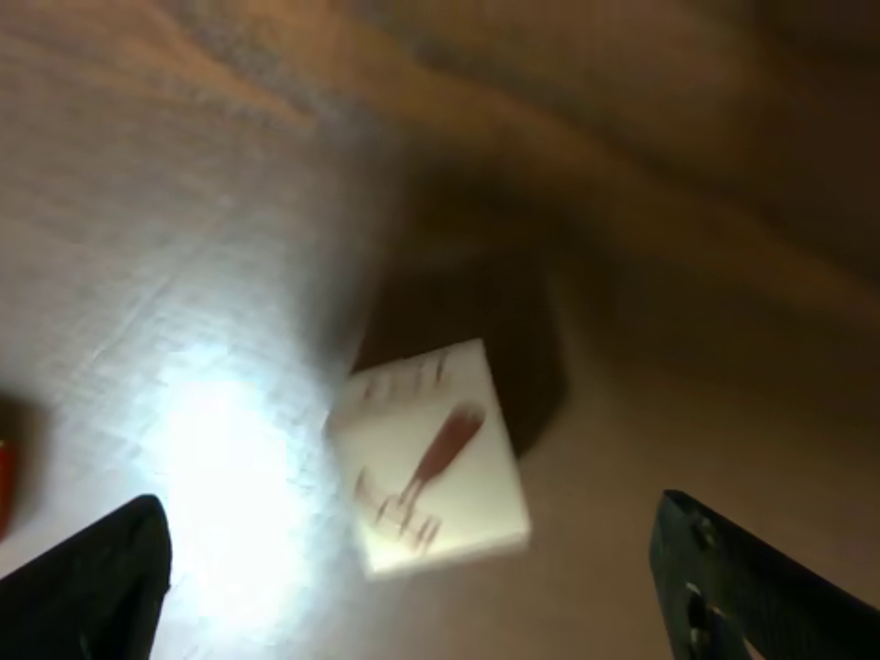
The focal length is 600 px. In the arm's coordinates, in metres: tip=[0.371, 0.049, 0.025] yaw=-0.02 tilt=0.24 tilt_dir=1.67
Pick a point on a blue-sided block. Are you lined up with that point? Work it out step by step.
Blue-sided block: at (428, 475)
Spot straight below the gripper: (398, 518)
Gap right in the image: about 0.005 m
Gap up in the image: about 0.008 m
Image right, in the arm's axes = (cos(yaw), sin(yaw)) = (cos(-0.02), sin(-0.02)) = (1.000, -0.020)
Image up, in the arm's axes = (-sin(yaw), cos(yaw)) = (0.020, 1.000)
Move = gap right * image right + gap up * image up = 0.005 * (1.000, -0.020) + 0.008 * (0.020, 1.000) = (0.005, 0.008) m
Goal = tip + move = (0.371, 0.049) + (0.005, 0.008) = (0.376, 0.057) m
Distance to move = sqrt(0.005^2 + 0.008^2) = 0.009 m
Lined up (within 0.02 m)? 0.009 < 0.02, so yes
